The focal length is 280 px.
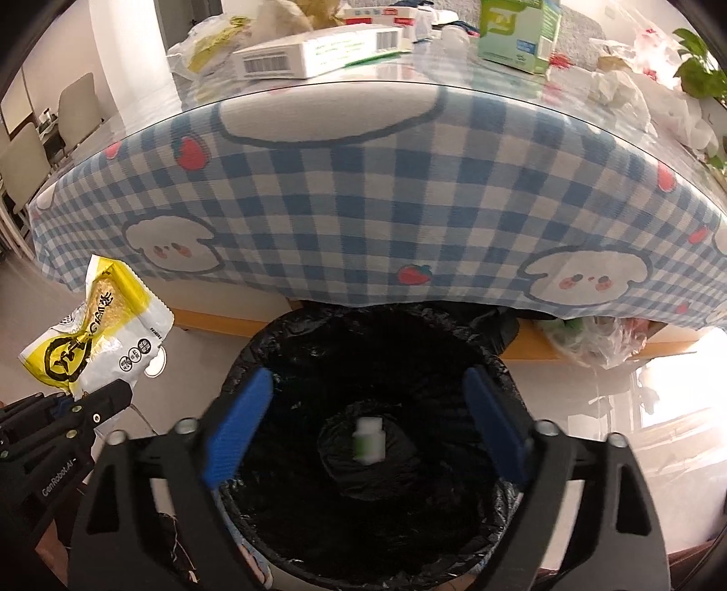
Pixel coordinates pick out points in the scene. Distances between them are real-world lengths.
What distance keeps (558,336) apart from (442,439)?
207 mm

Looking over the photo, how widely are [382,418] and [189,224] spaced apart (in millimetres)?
397

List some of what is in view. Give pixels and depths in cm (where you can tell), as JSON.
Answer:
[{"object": "bin", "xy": [459, 328], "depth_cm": 24.9}, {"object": "blue-and-white checked tablecloth", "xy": [363, 181], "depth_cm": 12.9}, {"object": "green box", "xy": [518, 32]}, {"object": "barcode", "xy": [267, 64], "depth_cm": 10.1}, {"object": "green label", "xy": [369, 440], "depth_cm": 40.7}]

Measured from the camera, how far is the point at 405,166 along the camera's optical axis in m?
0.12

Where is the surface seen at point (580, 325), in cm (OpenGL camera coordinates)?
(26.9, -3.8, -28.4)

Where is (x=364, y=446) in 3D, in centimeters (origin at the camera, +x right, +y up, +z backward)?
(-1.0, -24.0, -40.2)

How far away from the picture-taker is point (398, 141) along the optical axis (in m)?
0.11

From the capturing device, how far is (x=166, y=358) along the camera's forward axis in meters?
0.52

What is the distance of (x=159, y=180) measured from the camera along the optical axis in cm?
12.9

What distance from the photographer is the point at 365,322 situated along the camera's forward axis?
275 mm

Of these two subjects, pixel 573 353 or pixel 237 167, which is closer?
pixel 237 167

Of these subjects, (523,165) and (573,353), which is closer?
(523,165)

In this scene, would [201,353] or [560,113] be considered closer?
[560,113]

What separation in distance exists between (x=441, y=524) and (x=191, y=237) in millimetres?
341

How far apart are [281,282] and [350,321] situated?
0.09 meters

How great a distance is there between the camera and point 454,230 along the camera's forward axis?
149mm

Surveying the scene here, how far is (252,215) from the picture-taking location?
0.503 ft

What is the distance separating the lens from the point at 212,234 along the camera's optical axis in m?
0.17
